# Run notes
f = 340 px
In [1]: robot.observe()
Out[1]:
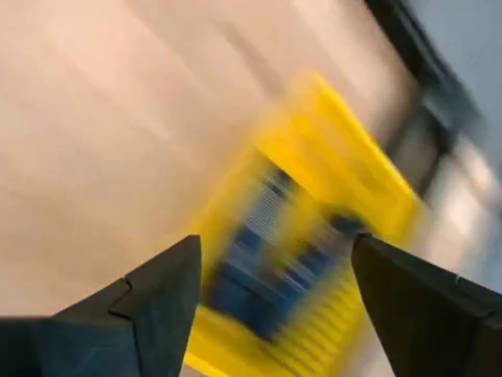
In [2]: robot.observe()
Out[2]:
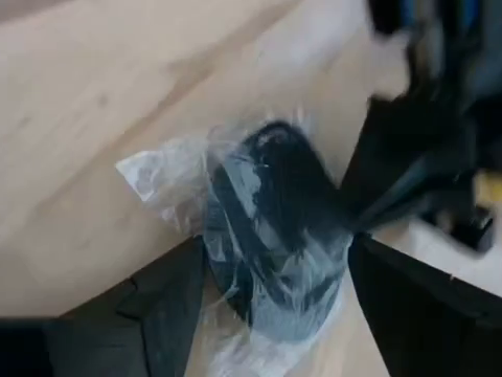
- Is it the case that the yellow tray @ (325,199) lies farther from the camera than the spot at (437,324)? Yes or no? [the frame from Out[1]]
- Yes.
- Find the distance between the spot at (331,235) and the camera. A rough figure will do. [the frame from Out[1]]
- 9 in.
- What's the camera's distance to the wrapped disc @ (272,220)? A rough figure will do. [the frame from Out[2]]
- 5 in.
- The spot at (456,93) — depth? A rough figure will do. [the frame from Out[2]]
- 6 in.
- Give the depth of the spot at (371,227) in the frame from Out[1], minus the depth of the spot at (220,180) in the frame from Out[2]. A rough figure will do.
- 4 in.
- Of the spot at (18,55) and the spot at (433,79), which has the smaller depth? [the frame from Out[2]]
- The spot at (18,55).
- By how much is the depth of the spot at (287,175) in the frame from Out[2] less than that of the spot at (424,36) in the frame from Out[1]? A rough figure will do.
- 6 in.
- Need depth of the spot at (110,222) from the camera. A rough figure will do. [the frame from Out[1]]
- 7 in.
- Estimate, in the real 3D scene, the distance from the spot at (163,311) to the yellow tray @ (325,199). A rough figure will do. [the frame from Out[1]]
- 6 in.
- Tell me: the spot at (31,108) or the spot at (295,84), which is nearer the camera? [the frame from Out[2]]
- The spot at (31,108).
